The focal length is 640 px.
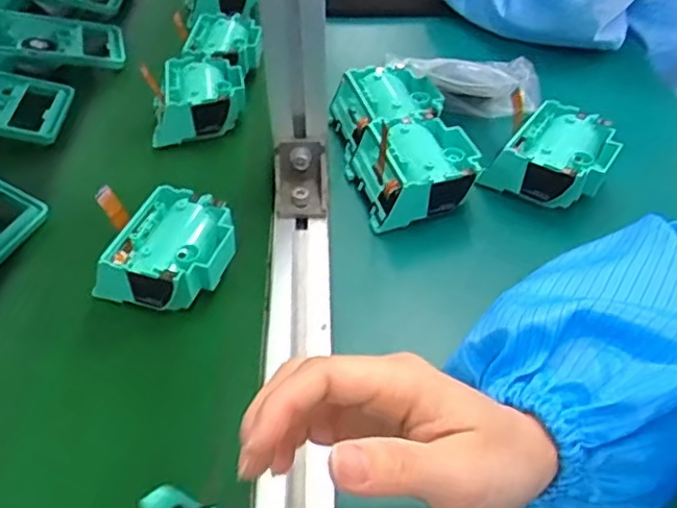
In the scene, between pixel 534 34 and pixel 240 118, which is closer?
pixel 240 118

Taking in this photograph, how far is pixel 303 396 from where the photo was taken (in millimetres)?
224

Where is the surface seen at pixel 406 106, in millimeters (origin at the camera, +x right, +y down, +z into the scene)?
(51, -110, 479)

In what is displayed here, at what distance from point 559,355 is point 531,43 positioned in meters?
0.409

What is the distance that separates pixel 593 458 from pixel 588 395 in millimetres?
24

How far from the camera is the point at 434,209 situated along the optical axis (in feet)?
1.431

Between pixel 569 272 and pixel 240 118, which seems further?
pixel 240 118

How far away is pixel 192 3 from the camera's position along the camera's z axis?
0.678 metres

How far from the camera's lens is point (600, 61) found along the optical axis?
59.3 cm

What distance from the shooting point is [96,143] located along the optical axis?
1.756 ft

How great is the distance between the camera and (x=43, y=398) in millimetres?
354

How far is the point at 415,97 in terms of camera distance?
488 millimetres

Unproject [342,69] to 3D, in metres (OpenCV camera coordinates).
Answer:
(0.004, -0.202, 0.693)

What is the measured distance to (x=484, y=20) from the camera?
0.616 m

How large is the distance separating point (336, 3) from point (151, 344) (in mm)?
432

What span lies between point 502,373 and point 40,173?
1.272ft

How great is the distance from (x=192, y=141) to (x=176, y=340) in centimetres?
19.8

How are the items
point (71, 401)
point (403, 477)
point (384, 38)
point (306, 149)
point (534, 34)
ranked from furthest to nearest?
1. point (384, 38)
2. point (534, 34)
3. point (306, 149)
4. point (71, 401)
5. point (403, 477)

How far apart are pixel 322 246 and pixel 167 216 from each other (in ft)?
0.341

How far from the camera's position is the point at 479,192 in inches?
18.17

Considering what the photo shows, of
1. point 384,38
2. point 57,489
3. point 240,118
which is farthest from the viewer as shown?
point 384,38

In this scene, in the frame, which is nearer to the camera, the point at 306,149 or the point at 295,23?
the point at 295,23

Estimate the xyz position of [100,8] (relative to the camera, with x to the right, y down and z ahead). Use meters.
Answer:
(-0.262, -0.270, 0.685)
